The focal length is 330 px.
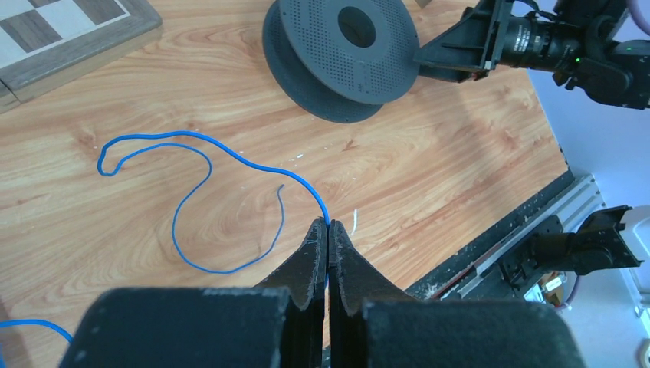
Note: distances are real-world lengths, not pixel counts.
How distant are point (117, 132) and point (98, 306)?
33.8cm

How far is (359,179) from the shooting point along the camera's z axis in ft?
1.427

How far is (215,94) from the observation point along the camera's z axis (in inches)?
14.42

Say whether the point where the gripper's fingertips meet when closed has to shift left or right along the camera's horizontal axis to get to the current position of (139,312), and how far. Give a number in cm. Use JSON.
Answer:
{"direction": "left", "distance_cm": 1.7}

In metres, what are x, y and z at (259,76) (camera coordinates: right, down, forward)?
(-0.086, -0.133, 0.396)

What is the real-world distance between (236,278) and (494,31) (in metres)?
0.391

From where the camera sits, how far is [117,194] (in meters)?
0.302

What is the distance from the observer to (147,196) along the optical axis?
314 millimetres

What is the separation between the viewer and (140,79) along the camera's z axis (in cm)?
33.2

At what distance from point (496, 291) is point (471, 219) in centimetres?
11.7

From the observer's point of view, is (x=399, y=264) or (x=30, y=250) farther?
(x=399, y=264)

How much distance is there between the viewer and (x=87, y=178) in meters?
0.294

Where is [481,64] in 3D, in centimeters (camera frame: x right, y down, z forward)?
(17.2, -14.0, 37.6)

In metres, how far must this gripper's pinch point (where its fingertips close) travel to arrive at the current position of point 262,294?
0.116

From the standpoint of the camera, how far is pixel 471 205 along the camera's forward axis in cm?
52.9

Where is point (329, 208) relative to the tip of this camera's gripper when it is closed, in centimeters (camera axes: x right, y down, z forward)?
(-0.1, 0.8, 25.6)

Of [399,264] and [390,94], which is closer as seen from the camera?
[390,94]

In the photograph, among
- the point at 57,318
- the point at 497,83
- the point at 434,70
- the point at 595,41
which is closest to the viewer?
the point at 57,318

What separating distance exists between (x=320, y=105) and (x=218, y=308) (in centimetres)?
39.4

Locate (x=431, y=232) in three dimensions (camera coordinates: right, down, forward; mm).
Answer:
(145, 65, 477)

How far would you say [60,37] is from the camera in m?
0.284

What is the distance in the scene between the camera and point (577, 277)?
620mm

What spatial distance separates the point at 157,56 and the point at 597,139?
84.2 cm

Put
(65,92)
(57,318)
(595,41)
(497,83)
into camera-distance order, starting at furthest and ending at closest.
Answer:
(497,83) > (595,41) > (65,92) > (57,318)

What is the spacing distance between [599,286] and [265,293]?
847 millimetres

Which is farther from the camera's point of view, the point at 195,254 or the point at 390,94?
the point at 390,94

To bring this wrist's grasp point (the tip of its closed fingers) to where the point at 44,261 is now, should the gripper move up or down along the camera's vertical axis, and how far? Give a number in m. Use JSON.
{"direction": "down", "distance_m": 0.043}
